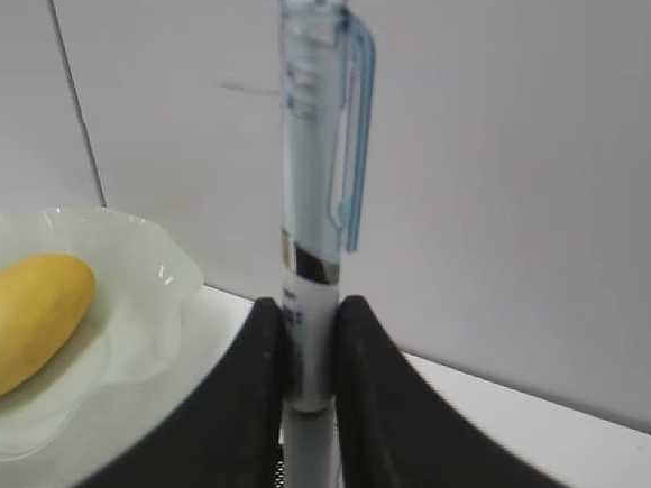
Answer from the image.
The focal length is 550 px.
camera-to-surface at (381, 44) distance (centimeters):
27
further back: the surface at (564, 158) or the surface at (384, 235):
surface at (384, 235)
the surface at (342, 397) vs the surface at (328, 42) nearer:
surface at (328, 42)
depth at the surface at (139, 108) (centimeters):
36
the surface at (528, 430) camera depth (centimeters):
33
the surface at (139, 108) ↔ the surface at (342, 397) distance (centimeters):
31
